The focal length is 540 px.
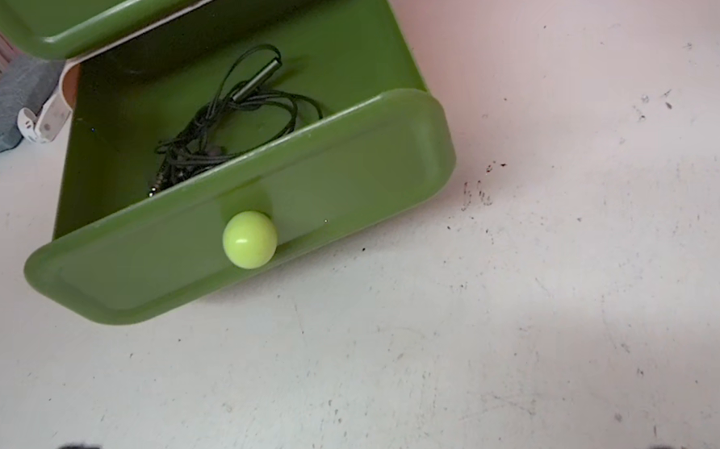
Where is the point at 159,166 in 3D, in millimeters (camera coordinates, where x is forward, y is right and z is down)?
(337, -124, -35)

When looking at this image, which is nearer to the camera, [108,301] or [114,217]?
[114,217]

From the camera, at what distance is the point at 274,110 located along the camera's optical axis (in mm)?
344

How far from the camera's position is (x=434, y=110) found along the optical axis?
0.768 ft

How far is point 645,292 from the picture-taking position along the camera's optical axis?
0.881ft

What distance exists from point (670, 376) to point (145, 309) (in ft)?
0.828

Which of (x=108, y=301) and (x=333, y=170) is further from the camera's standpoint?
(x=108, y=301)

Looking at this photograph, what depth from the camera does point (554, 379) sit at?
0.262 meters

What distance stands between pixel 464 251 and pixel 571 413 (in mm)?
103

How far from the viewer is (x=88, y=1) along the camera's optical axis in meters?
0.292

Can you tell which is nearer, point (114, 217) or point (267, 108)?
point (114, 217)

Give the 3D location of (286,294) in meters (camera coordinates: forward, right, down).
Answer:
(0.355, -0.047, 0.040)

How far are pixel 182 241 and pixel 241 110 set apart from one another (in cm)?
12.1

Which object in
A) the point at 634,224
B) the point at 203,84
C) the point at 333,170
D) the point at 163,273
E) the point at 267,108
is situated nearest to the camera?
the point at 333,170

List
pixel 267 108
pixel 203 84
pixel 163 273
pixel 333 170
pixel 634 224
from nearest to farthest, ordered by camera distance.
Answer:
pixel 333 170 → pixel 163 273 → pixel 634 224 → pixel 267 108 → pixel 203 84

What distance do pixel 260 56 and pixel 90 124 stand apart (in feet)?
0.380

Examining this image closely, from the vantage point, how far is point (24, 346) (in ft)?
1.379

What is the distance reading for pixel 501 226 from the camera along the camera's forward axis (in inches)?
12.74

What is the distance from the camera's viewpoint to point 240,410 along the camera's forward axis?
31.8 cm

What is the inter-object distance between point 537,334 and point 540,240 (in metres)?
0.055

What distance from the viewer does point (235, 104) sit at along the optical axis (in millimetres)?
350

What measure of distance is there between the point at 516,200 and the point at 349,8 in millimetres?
160

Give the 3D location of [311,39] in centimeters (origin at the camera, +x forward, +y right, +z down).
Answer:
(35.9, -3.3, -11.8)
